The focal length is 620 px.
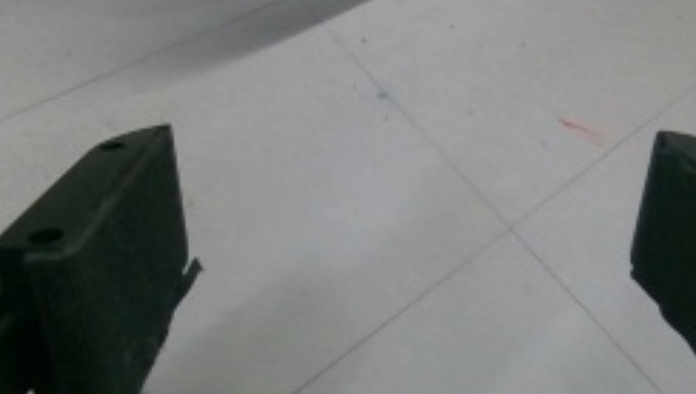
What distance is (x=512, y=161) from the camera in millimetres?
168

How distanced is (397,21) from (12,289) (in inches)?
5.57

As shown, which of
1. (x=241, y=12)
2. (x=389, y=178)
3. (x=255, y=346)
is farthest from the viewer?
(x=241, y=12)

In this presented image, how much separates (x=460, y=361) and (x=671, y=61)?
0.420ft

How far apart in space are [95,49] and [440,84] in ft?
0.307

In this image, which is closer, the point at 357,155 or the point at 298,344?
the point at 298,344

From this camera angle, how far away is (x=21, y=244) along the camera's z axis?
72mm

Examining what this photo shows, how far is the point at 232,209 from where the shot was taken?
0.149 metres

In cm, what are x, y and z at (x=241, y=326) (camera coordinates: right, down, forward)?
(-2.3, 2.8, 13.5)

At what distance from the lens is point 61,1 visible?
0.569 feet

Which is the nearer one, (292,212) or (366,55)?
(292,212)

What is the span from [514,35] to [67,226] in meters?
0.154

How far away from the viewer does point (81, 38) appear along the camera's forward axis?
0.168 metres

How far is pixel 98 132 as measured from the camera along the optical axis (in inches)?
6.07

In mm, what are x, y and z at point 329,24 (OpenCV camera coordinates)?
(-5, -50, 183)

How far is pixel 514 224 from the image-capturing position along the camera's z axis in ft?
0.517

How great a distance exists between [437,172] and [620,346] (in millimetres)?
62

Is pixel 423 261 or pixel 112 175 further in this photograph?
pixel 423 261

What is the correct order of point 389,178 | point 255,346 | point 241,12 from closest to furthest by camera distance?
1. point 255,346
2. point 389,178
3. point 241,12

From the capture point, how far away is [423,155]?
6.48 inches

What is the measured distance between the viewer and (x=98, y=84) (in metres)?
0.161

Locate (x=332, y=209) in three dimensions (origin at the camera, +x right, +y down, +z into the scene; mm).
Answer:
(-4, 3, 152)

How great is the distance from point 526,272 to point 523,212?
1.7 cm
